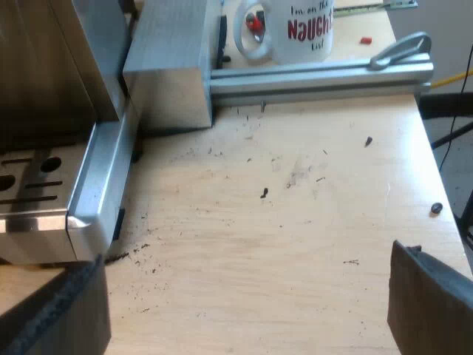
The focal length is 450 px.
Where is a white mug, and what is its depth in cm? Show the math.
Position in the image: (299, 25)
Edge pixels: (233, 31), (332, 31)
Size in the image = 332 - 233 = 99 px
Actual size: about 11.5 cm
Distance = focal length * actual size / size in the image = 450 * 11.5 / 99 = 52.3 cm
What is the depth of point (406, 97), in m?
0.490
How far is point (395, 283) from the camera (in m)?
0.104
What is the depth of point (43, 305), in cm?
7.6
